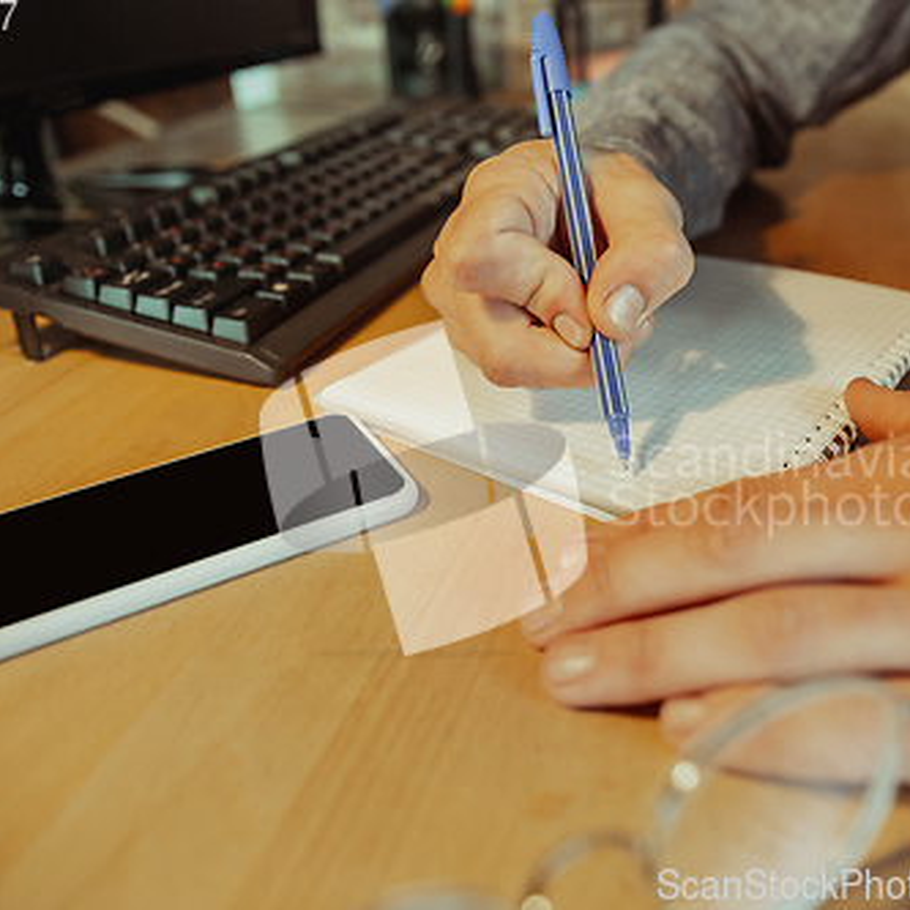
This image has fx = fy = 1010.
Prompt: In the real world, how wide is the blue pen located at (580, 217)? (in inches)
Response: About 0.3 in.

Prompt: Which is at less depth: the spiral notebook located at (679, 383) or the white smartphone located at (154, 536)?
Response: The white smartphone.

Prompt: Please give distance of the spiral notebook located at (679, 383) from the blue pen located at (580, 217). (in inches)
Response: About 2.5 in.

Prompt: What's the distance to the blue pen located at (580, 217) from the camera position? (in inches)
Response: About 12.1 in.

